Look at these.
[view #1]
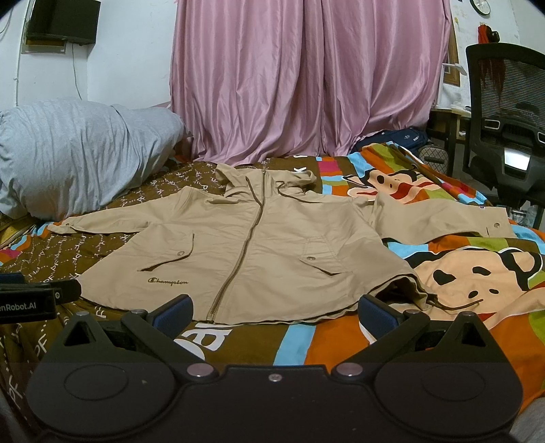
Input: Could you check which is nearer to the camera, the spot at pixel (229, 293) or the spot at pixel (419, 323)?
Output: the spot at pixel (419, 323)
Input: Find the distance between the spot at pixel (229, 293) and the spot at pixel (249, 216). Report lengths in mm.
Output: approximately 320 millimetres
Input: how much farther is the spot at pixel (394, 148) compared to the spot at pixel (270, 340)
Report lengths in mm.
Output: approximately 753 millimetres
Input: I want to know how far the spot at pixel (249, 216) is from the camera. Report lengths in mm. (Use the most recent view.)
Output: approximately 637 millimetres
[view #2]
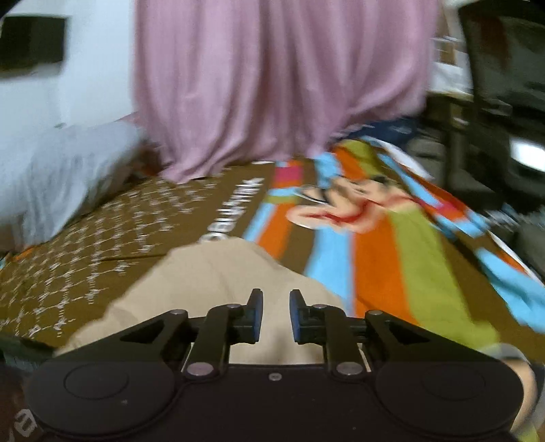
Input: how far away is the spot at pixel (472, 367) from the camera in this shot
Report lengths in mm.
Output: approximately 45 millimetres
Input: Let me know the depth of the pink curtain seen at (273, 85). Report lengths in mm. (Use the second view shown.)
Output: approximately 1091 millimetres
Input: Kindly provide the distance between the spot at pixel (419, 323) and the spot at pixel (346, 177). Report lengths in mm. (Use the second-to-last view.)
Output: approximately 923 millimetres
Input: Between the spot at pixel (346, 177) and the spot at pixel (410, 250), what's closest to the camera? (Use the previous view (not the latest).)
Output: the spot at pixel (410, 250)
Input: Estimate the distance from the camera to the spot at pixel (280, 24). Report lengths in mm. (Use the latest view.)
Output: approximately 906 millimetres
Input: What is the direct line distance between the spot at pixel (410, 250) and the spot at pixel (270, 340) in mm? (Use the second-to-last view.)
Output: approximately 334 millimetres
